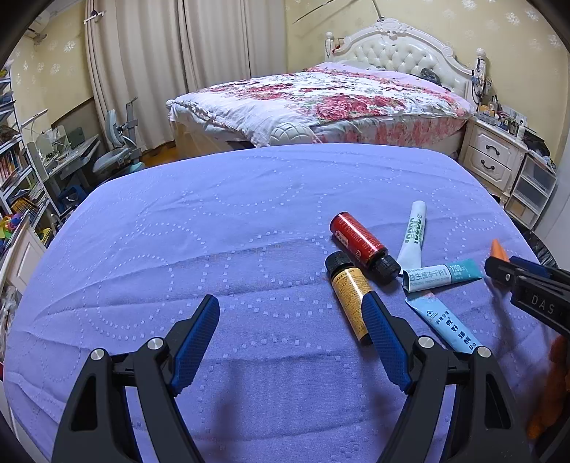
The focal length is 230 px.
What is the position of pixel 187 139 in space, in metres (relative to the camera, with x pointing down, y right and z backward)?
(-0.723, -0.756, -1.530)

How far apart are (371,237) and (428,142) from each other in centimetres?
105.7

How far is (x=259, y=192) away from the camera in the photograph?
26.7 centimetres

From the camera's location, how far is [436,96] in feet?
3.264

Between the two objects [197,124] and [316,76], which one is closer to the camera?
[197,124]

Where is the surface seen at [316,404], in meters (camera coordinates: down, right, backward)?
(0.102, 0.018, -0.103)

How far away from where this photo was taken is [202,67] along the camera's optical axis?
6.411 ft

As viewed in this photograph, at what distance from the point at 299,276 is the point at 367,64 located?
2.525 m

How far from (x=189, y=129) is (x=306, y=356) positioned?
51.53 inches

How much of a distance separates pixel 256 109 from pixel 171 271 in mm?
507

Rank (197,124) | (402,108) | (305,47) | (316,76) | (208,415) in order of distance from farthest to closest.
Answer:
1. (305,47)
2. (316,76)
3. (197,124)
4. (402,108)
5. (208,415)

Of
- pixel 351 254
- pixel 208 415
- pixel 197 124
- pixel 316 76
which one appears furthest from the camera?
pixel 316 76

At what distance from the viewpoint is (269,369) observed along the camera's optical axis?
4.79 inches

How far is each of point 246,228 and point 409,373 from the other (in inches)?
7.48

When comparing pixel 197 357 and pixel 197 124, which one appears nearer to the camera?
pixel 197 357

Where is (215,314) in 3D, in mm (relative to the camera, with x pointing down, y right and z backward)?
(44, -38, -111)

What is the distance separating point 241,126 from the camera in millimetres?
542

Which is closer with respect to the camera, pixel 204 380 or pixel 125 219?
pixel 204 380

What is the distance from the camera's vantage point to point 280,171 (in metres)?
0.301

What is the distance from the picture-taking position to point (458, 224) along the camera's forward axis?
20.0 centimetres

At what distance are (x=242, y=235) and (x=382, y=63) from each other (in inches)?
98.52

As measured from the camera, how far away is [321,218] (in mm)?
225

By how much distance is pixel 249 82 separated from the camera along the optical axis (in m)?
1.367
